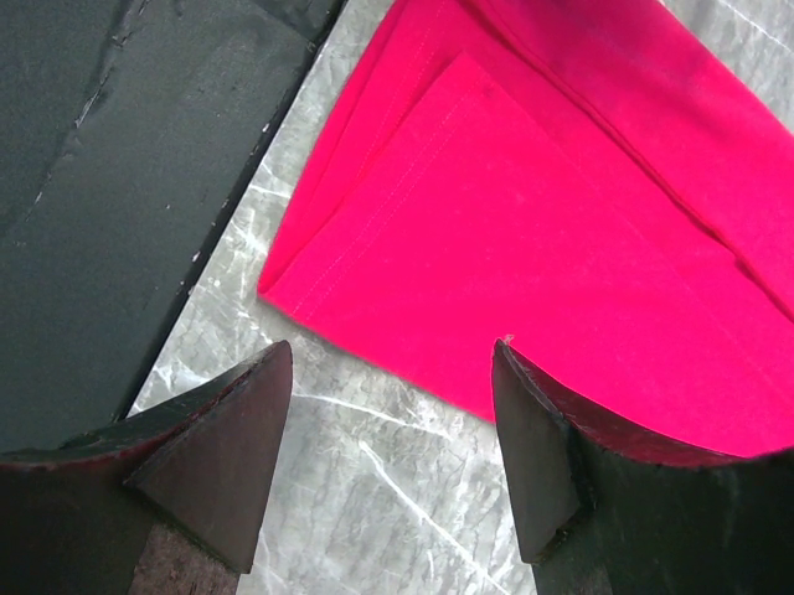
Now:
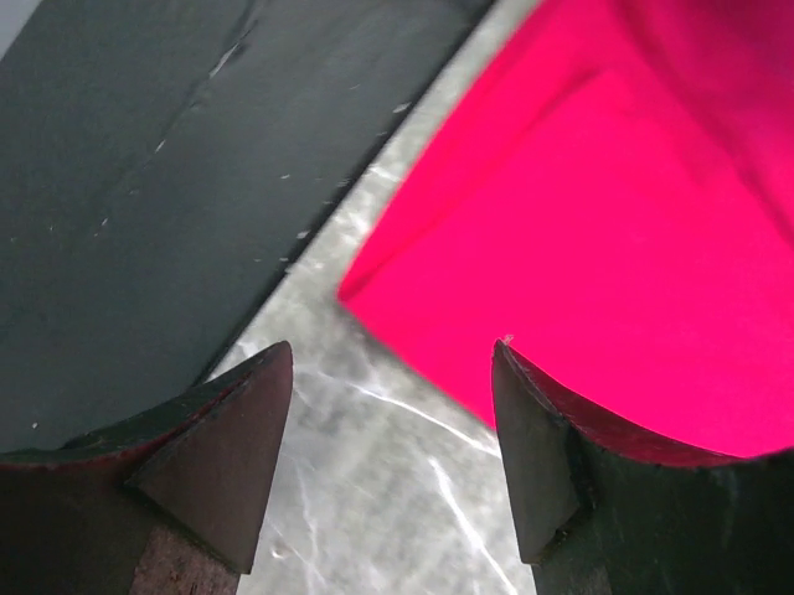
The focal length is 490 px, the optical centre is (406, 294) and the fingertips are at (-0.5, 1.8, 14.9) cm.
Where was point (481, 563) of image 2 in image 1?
[429, 532]
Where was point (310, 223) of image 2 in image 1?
[201, 245]
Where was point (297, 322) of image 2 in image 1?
[206, 339]
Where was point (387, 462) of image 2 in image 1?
[320, 455]
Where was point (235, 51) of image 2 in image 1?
[96, 99]
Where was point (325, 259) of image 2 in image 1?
[222, 276]
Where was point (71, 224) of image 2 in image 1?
out of view
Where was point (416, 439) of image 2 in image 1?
[342, 427]
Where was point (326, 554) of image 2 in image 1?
[279, 555]
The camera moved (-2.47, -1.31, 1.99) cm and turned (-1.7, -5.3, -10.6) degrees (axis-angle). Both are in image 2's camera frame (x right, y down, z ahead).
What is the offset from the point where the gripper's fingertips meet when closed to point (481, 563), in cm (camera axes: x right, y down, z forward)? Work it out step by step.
Same point in image 1: (429, 532)
Lens distortion: small
With the camera's turn undone = (429, 532) rotated by (1.7, 5.3, 10.6) degrees = (431, 520)
Parallax in x = 431 - 481 = -50 px
Pixels from centre = 431 - 406 = 25 px
Depth = (focal length * move right - pixels from centre * move ahead) / parallax = (490 * (-2.47) - 25 * 1.99) / (-50) = (-1210.3 - 49.75) / (-50) = -1260.05 / (-50) = 25.2 cm
Right of the camera ≈ 3.9 cm
Down from the camera ≈ 14.0 cm
Offset = (right, down, depth) - fingertips = (3.9, 14.0, 25.2) - (-0.5, 1.8, 14.9) = (4.4, 12.2, 10.3) cm
Would the fingertips close on that exact spot? no
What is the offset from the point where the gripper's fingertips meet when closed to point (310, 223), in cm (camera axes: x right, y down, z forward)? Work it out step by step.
Same point in image 1: (201, 245)
Lens distortion: small
With the camera's turn undone = (201, 245) rotated by (1.7, 5.3, 10.6) degrees = (265, 200)
Parallax in x = 265 - 310 = -45 px
Pixels from centre = 265 - 406 = -141 px
Depth = (focal length * move right - pixels from centre * move ahead) / parallax = (490 * (-2.47) - (-141) * 1.99) / (-45) = (-1210.3 - (-280.59)) / (-45) = -929.71 / (-45) = 20.7 cm
Right of the camera = (x - centre x) * depth / focal length = (310 - 406) * 20.7 / 490 = -4.1 cm
Down from the camera = (y - centre y) * depth / focal length = (223 - 294) * 20.7 / 490 = -3.0 cm
Offset = (right, down, depth) - fingertips = (-4.1, -3.0, 20.7) - (-0.5, 1.8, 14.9) = (-3.6, -4.8, 5.8) cm
Would the fingertips close on that exact spot? no
